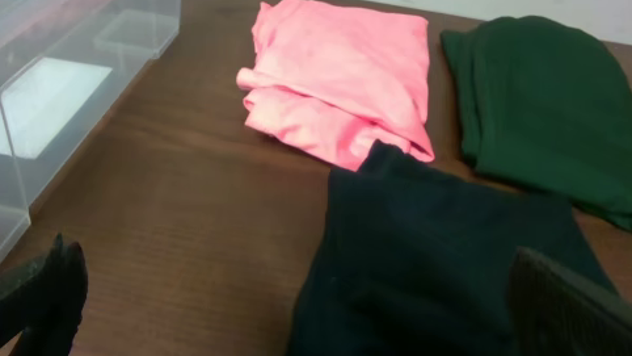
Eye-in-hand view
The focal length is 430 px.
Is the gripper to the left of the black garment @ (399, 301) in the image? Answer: Yes
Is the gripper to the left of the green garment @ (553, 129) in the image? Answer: Yes
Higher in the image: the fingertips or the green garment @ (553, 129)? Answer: The green garment @ (553, 129)
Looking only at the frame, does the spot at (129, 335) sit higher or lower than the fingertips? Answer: Lower
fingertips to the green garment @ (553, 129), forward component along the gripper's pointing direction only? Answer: 237 mm
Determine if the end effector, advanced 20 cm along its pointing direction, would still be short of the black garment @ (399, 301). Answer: No
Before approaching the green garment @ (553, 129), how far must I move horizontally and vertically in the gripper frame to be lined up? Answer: 207 mm to the right, 75 mm down
